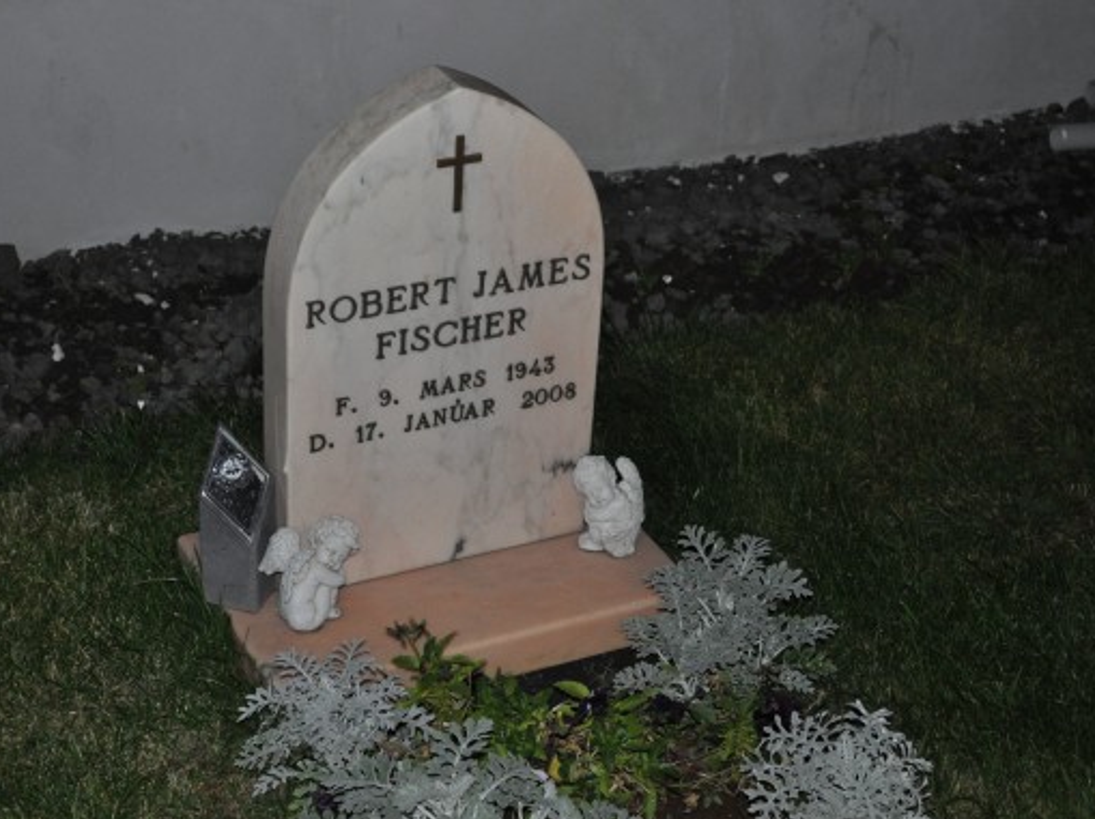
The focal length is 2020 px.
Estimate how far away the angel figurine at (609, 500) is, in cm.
493.4
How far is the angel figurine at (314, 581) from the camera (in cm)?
464.5
